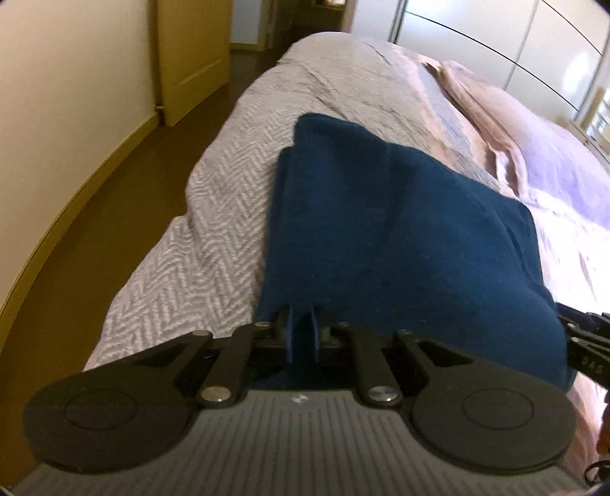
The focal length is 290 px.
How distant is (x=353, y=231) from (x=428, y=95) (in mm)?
470

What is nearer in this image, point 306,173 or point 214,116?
point 306,173

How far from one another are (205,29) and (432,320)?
172.8 cm

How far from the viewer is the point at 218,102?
59.74 inches

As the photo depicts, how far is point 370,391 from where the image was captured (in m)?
0.062

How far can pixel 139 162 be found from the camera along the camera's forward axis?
1095mm

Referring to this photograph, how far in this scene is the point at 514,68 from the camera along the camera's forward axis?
1.234 m

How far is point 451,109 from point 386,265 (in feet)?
1.630

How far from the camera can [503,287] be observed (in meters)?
0.169

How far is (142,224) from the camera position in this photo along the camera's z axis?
912 millimetres

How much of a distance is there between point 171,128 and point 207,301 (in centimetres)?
142.6

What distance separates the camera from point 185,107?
1.337m

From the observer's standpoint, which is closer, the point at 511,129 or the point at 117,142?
the point at 511,129

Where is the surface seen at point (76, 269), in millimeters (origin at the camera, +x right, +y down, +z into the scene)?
(-773, 77, 754)

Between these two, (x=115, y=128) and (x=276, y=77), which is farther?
(x=115, y=128)

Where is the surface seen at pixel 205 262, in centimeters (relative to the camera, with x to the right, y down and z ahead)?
(-7.1, 1.1, 20.2)

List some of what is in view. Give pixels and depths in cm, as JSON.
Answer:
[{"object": "grey herringbone cover", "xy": [191, 248], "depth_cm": 21.1}, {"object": "dark blue knitted garment", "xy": [400, 229], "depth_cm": 18.7}]

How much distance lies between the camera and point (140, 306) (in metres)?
0.165
